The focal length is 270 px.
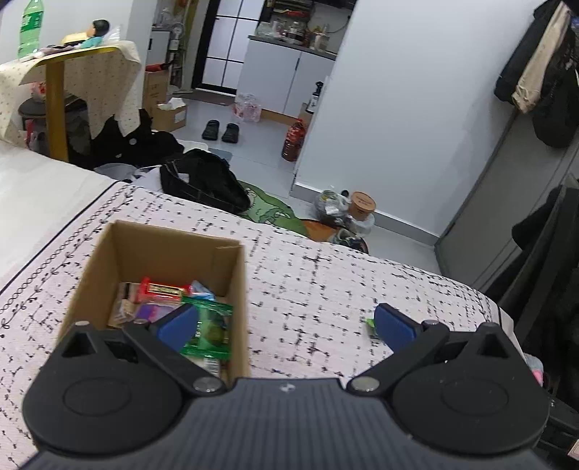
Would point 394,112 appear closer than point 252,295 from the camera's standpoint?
No

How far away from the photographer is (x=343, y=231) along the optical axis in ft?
3.743

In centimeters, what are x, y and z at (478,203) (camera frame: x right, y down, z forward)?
(101.6, -20.1, 115.1)

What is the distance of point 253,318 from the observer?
33.3cm

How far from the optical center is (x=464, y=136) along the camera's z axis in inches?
41.86

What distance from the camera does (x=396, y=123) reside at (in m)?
1.127

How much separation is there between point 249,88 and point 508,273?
2.440 metres

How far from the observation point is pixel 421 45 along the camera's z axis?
2.777 ft

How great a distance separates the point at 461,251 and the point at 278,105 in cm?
196.8

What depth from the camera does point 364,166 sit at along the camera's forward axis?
4.287ft

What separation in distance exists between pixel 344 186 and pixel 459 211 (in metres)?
0.698

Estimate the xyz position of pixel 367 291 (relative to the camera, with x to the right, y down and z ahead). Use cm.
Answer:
(12.4, 7.8, 39.5)

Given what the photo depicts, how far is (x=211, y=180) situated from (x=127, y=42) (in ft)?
2.159

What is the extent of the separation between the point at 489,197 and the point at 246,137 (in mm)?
1671

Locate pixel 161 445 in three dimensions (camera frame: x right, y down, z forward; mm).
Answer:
(-24, 39, 36)

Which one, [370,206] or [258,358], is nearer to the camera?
[258,358]

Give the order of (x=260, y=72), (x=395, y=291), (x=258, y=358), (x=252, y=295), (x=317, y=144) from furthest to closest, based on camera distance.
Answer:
(x=260, y=72)
(x=317, y=144)
(x=395, y=291)
(x=252, y=295)
(x=258, y=358)

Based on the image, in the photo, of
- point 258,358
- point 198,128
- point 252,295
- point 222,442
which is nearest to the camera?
point 222,442

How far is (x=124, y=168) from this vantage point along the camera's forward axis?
1.091 metres

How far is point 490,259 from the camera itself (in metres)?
0.970

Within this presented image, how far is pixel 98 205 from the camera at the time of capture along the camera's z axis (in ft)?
1.290

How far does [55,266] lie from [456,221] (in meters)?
1.686
